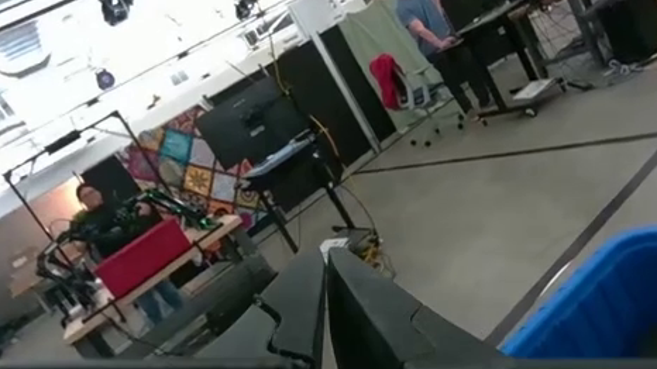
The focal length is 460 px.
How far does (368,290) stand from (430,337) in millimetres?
18

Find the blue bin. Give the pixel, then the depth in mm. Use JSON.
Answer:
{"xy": [632, 286], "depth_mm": 615}

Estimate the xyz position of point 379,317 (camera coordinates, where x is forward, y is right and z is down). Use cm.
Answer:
(7.0, 0.8, 2.0)

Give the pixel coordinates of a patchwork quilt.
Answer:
(181,159)

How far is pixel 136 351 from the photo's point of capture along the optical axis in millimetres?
2645

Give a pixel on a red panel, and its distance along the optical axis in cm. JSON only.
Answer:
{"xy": [155, 255], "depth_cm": 255.3}

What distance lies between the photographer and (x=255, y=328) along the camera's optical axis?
0.214ft

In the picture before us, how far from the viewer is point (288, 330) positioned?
65 millimetres

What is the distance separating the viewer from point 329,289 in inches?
3.59

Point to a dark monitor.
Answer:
(250, 124)

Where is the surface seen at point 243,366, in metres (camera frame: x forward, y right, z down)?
(0.034, -0.007, 0.014)

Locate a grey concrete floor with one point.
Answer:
(505, 203)

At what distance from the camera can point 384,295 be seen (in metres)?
0.079

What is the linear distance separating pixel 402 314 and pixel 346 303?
0.014 metres

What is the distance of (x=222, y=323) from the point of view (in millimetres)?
2585

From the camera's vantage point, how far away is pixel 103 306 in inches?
97.99

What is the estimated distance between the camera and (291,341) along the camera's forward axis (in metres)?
0.061
